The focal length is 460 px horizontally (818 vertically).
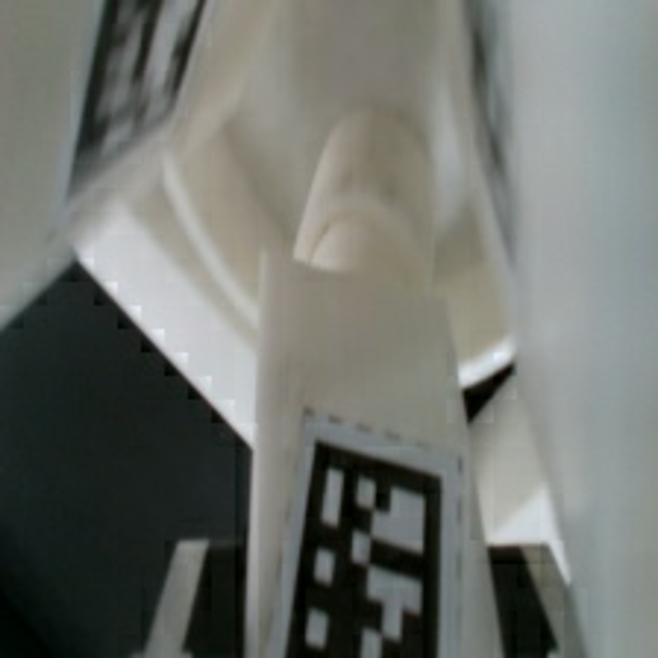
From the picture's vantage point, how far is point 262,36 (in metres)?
0.114

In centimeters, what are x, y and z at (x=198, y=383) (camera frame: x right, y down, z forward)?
(-3.9, 1.0, 13.3)

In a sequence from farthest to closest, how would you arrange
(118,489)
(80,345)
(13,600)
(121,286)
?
(13,600), (118,489), (80,345), (121,286)

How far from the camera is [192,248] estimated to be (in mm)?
122

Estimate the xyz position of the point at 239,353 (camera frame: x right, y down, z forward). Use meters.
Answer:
(-0.025, 0.005, 0.125)

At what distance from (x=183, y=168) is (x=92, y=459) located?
0.142 m

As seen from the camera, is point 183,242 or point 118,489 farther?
point 118,489

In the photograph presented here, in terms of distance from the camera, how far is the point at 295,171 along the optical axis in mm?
126

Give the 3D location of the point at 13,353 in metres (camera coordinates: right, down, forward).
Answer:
(-0.142, 0.008, 0.207)

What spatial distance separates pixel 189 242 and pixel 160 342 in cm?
2.0

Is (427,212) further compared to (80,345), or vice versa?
(80,345)

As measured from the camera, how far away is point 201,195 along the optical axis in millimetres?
121

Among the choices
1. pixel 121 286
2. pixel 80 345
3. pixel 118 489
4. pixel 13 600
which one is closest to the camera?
pixel 121 286

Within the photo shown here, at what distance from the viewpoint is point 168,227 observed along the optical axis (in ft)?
0.397

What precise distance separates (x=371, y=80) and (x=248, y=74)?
0.106ft

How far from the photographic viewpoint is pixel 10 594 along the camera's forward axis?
31.8 centimetres

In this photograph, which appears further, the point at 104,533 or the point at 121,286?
the point at 104,533

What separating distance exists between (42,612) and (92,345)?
0.620 ft

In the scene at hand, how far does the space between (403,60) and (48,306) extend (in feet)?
0.513

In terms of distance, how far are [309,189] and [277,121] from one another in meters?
0.013

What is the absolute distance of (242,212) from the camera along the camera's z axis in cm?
12.9

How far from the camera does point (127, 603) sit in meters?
0.271

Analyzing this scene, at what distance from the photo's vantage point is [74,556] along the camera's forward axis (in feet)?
0.875
